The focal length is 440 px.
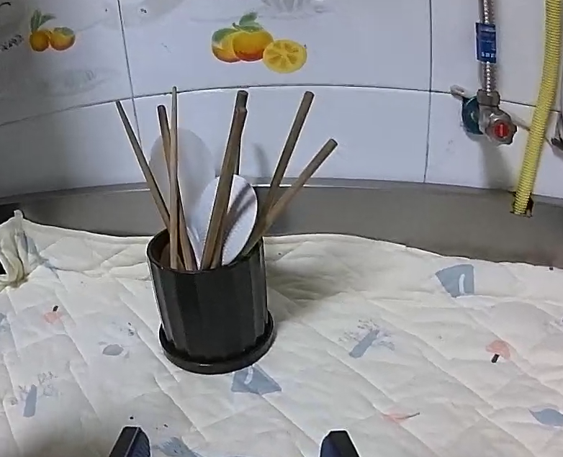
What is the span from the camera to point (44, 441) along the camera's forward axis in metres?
0.30

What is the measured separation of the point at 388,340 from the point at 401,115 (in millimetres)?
242

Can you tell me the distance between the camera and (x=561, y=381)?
0.35 m

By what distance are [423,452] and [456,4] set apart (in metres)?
0.43

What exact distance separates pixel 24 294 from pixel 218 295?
0.33 metres

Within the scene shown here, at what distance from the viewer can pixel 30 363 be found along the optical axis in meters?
0.40

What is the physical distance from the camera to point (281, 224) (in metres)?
0.51

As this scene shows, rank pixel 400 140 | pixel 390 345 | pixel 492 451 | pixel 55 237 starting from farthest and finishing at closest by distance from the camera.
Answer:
pixel 55 237, pixel 400 140, pixel 390 345, pixel 492 451

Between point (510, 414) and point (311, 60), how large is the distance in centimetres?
39.5

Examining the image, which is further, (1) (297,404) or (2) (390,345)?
(2) (390,345)

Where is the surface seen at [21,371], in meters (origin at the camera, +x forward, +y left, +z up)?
(0.382, 0.270, -0.139)

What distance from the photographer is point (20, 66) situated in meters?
0.46

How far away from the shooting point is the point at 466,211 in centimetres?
48.2

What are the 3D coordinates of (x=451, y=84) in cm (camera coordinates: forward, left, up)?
(44.5, -18.7, 16.5)

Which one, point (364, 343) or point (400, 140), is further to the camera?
point (400, 140)

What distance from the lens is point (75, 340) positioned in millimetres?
428

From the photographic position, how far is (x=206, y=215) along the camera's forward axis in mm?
352

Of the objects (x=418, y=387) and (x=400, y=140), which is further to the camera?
(x=400, y=140)

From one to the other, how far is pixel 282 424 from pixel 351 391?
0.07 m

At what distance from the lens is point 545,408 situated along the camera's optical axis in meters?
0.33

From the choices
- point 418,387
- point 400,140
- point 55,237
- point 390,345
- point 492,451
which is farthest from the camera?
point 55,237

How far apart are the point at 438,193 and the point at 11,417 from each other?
50.1cm

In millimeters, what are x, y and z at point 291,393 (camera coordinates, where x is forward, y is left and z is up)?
(363, -11, -141)
